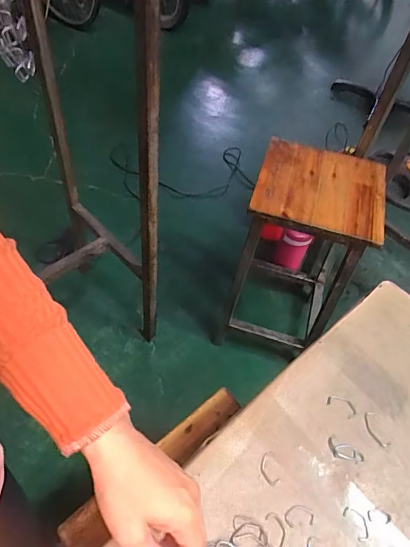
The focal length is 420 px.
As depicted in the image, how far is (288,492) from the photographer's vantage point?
43.0 cm

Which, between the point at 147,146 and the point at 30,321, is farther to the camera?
the point at 147,146

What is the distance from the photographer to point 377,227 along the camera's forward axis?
0.984m

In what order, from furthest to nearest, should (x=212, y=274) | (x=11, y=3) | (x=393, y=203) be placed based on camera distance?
(x=393, y=203), (x=212, y=274), (x=11, y=3)

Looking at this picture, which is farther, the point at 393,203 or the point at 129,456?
the point at 393,203

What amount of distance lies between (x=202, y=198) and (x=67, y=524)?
1624mm

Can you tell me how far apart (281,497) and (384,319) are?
0.933 ft

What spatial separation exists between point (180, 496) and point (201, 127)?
2372 mm

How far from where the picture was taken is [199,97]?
9.001 ft

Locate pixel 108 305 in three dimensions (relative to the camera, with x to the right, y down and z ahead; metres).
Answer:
(-0.345, 0.115, 1.515)

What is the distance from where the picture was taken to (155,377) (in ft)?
4.441

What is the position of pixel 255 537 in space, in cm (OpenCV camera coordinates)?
(4.8, 25.3, 40.3)

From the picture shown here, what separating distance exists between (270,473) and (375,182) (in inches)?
33.77

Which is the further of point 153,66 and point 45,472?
point 45,472

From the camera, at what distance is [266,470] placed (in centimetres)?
44.0

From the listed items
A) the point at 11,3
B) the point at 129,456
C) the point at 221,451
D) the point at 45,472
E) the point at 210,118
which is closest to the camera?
the point at 129,456

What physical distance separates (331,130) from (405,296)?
2.284m

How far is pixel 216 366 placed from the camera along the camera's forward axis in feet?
4.507

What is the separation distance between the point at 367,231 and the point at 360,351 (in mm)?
513

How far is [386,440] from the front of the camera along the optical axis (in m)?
0.476

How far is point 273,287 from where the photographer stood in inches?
66.59

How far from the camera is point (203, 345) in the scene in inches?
57.41

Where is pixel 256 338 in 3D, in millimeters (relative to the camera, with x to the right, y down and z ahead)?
(180, 226, 1463)
